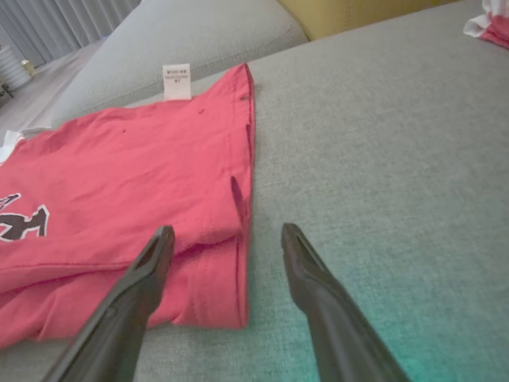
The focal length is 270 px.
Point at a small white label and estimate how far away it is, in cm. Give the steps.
Location: (176, 72)
Opposite edges: (176, 65), (178, 100)
Apparent size = √((178 − 176)² + (100 − 65)²) = 35 px
Actual size ≈ 3.2 cm
Depth = focal length × actual size / apparent size = 270 × 3.2 / 35 = 24.7 cm
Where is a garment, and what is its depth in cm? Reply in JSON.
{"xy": [85, 202], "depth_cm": 18.8}
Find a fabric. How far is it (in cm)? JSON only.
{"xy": [213, 33], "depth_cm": 49.6}
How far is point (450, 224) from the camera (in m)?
0.110
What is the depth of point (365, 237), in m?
0.117
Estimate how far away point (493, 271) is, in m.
0.095
